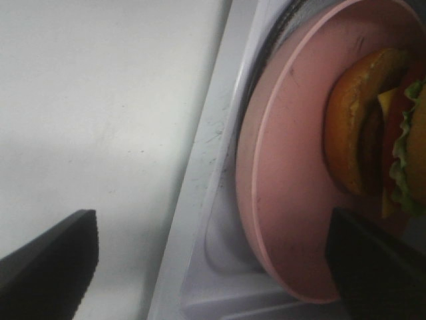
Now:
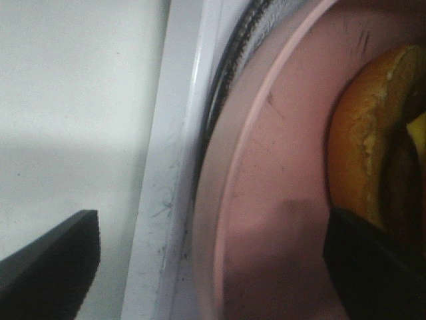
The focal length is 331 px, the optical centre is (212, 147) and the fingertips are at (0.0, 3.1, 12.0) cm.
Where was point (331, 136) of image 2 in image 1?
[329, 104]
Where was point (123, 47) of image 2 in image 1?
[195, 30]
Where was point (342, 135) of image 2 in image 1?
[336, 102]
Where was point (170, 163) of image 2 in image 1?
[223, 107]
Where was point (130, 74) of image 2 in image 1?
[197, 49]
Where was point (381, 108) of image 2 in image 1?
[364, 85]
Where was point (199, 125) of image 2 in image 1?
[245, 82]
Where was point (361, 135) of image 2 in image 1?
[348, 101]
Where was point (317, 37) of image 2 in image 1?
[326, 36]
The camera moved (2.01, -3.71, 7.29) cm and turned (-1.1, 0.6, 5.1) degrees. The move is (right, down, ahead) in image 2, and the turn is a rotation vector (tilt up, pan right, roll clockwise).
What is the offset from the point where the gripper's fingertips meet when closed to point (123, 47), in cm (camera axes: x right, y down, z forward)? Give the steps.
Same point in image 1: (195, 30)
Lens distortion: small
Corrected for the turn = (195, 30) rotated by (1.1, -0.6, -5.1) degrees = (181, 25)
Parallax in x = 181 - 123 = 58 px
Pixels from centre = 181 - 212 = -31 px
Depth = (focal length * move right - pixels from centre * move ahead) / parallax = (331 * 2.01 - (-31) * 7.29) / 58 = (665.31 - (-225.99)) / 58 = 891.3 / 58 = 15.4 cm
Right of the camera = (x - centre x) * depth / focal length = (123 - 212) * 15.4 / 331 = -4.1 cm
Down from the camera = (y - centre y) * depth / focal length = (47 - 147) * 15.4 / 331 = -4.7 cm
Offset = (right, down, depth) - fingertips = (-4.1, -4.7, 15.4) - (0.0, 3.1, 12.0) = (-4.1, -7.8, 3.4) cm
If I closed now, would that point be between the fingertips? no
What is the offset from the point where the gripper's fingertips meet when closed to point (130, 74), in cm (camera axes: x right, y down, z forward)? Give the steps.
Same point in image 1: (197, 49)
Lens distortion: small
Corrected for the turn = (197, 49) rotated by (1.1, -0.6, -5.1) degrees = (184, 44)
Parallax in x = 184 - 130 = 54 px
Pixels from centre = 184 - 212 = -28 px
Depth = (focal length * move right - pixels from centre * move ahead) / parallax = (331 * 2.01 - (-28) * 7.29) / 54 = (665.31 - (-204.12)) / 54 = 869.43 / 54 = 16.1 cm
Right of the camera = (x - centre x) * depth / focal length = (130 - 212) * 16.1 / 331 = -4.0 cm
Down from the camera = (y - centre y) * depth / focal length = (74 - 147) * 16.1 / 331 = -3.6 cm
Offset = (right, down, depth) - fingertips = (-4.0, -3.6, 16.1) - (0.0, 3.1, 12.0) = (-4.0, -6.7, 4.1) cm
If I closed now, would that point be between the fingertips? no
